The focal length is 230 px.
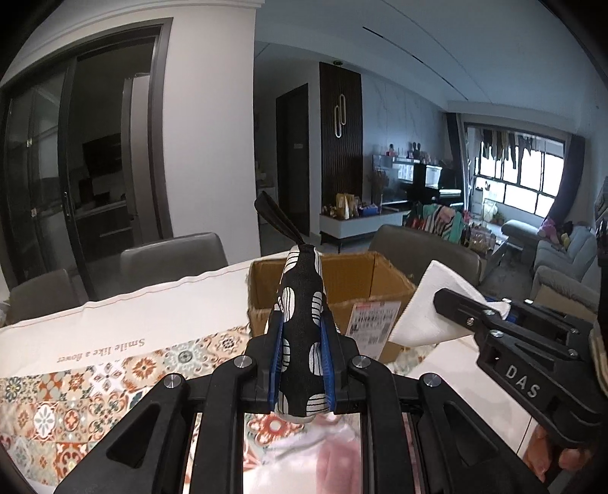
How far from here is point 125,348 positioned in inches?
14.19

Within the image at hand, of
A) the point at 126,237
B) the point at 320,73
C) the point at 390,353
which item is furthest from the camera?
the point at 126,237

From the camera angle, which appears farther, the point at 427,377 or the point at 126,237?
the point at 126,237

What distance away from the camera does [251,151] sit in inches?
54.26

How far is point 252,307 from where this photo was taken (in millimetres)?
277

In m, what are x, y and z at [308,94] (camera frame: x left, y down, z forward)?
(-0.091, -2.032, 2.380)

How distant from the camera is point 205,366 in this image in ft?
1.159

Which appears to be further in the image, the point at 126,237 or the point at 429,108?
the point at 429,108

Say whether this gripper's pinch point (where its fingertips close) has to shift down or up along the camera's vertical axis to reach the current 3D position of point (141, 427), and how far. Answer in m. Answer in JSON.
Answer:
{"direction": "down", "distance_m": 0.019}

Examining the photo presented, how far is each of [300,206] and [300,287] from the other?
10.599 ft

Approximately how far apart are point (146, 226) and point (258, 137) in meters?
3.051

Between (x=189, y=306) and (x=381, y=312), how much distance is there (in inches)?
17.54

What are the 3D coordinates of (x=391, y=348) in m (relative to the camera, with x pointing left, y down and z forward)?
(-0.144, 0.144, 0.336)

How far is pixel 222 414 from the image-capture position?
0.054 m

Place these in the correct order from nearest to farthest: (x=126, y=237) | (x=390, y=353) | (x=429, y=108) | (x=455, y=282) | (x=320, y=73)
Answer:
(x=455, y=282) < (x=390, y=353) < (x=320, y=73) < (x=126, y=237) < (x=429, y=108)

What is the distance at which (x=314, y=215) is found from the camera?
2945mm

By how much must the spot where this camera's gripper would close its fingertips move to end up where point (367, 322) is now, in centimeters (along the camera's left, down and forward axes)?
(-9.0, 5.2, 16.8)

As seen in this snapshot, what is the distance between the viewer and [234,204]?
1453mm

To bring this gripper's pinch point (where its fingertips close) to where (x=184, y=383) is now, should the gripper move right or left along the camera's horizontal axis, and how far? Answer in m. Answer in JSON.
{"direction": "left", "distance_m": 0.041}

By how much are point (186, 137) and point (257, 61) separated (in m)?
1.868

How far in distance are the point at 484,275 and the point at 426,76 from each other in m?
2.960

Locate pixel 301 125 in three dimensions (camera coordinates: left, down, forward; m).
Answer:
(-0.002, -1.755, 2.726)

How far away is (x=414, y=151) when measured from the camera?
127.71 inches

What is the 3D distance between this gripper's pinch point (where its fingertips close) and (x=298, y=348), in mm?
31

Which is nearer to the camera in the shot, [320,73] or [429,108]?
[320,73]

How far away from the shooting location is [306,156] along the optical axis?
2.827m

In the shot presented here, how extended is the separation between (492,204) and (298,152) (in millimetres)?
4402
